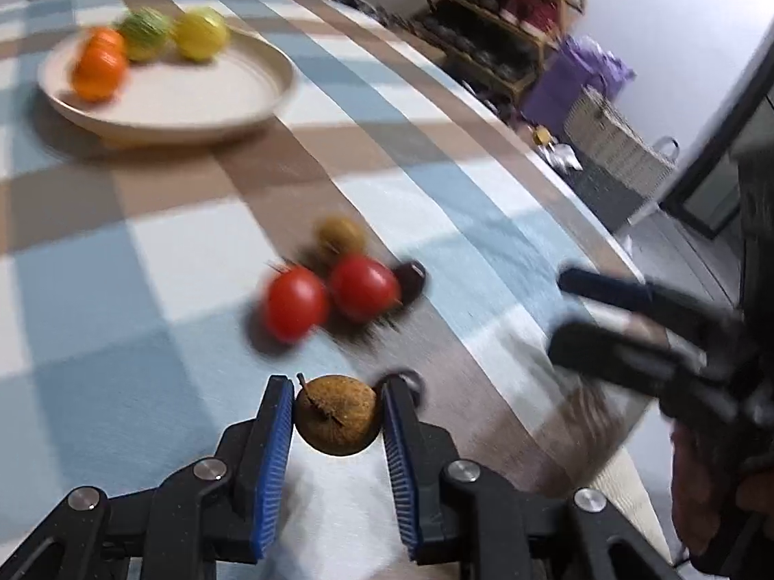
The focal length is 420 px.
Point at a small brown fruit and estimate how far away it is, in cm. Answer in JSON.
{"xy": [336, 415], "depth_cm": 10.9}
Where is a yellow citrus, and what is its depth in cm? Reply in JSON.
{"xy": [201, 31], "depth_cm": 28.4}
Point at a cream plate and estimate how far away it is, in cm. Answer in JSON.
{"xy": [211, 112], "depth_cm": 26.9}
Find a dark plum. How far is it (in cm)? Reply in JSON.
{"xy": [412, 280], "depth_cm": 20.2}
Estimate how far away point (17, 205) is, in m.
0.175
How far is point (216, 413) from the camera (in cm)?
15.1
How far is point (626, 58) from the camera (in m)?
1.188
